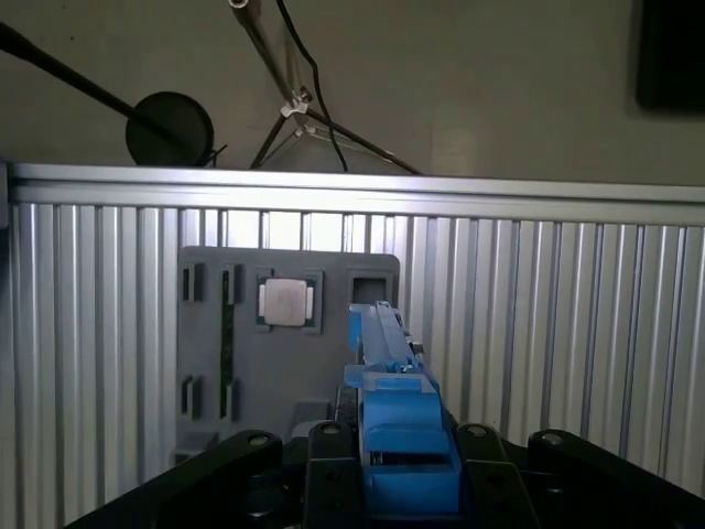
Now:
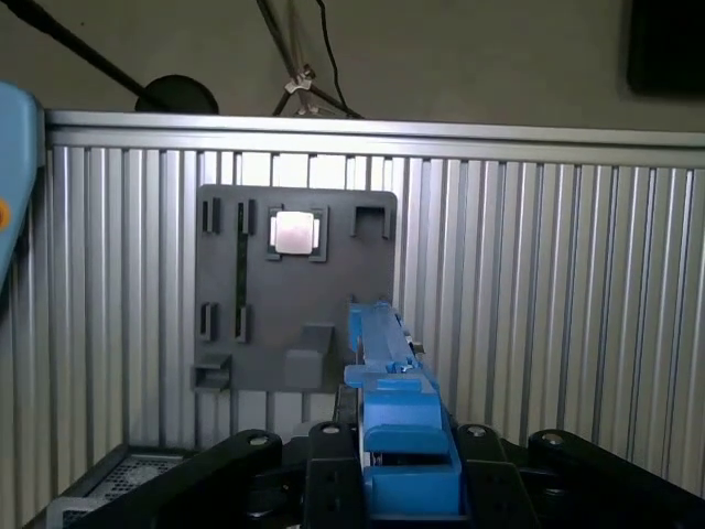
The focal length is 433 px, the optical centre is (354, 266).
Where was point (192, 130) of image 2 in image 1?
[171, 185]
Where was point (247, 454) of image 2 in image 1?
on the gripper
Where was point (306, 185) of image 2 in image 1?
[299, 247]
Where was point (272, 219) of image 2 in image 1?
[261, 287]
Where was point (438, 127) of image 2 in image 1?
[446, 182]
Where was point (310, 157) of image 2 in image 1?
[302, 215]
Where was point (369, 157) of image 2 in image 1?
[368, 215]
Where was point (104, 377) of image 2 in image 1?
[76, 456]
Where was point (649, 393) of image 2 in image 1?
[678, 474]
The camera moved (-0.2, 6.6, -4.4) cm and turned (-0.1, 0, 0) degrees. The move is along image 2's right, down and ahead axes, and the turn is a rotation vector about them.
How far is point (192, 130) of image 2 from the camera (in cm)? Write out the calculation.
In image 1: (171, 185)
Lens distortion: small
Corrected for the turn = (171, 185) rotated by (0.1, 0, 0) degrees = (171, 184)
Disparity in y = 184 − 130 = 54 px
Pixels from centre = 184 − 266 = -82 px
Depth = (focal length × move down − pixels from centre × move ahead) / disparity = (433 × 6.6 − (-82) × (-4.4)) / 54 = (2857.8 − 360.8) / 54 = 2497 / 54 = 46.2 cm
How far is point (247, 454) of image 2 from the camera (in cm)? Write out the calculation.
In image 1: it moves with the camera, so can't triangulate
Depth by eye ≈ 9.2 cm
